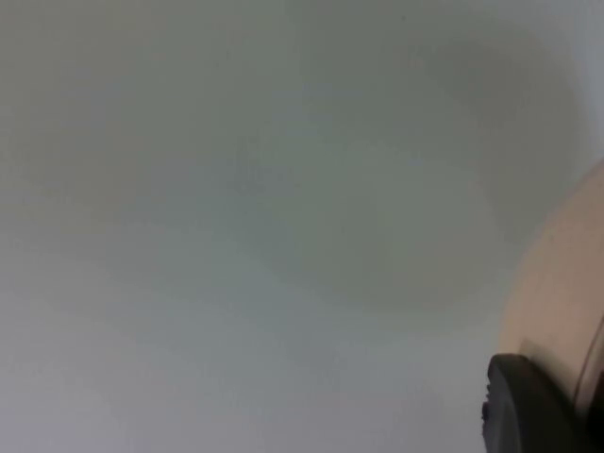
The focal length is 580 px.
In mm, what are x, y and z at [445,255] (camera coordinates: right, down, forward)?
(59, 8, 244)

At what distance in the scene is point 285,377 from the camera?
0.794 ft

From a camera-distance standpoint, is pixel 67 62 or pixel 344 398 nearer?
pixel 67 62

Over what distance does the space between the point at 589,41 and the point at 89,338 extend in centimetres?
23.2

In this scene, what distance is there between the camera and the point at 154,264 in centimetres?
22.4

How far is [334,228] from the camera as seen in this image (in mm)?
234

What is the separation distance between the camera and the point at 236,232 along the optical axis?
0.227 metres

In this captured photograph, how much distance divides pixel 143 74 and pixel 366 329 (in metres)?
0.134

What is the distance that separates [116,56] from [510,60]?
0.151m

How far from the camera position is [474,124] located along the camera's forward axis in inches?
9.28

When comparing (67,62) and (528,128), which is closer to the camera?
(67,62)

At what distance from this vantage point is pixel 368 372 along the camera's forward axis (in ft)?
0.814

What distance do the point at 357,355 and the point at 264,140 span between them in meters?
0.098

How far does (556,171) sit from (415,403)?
0.381ft

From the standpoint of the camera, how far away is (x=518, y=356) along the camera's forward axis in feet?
0.384

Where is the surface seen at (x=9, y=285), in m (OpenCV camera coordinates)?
(-0.110, 0.018, 0.216)

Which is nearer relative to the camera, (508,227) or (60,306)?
(60,306)

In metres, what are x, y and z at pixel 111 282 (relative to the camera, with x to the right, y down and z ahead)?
(-0.074, 0.018, 0.223)

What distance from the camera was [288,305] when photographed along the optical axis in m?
0.237

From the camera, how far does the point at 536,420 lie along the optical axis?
9.0 cm

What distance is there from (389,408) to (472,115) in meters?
0.129
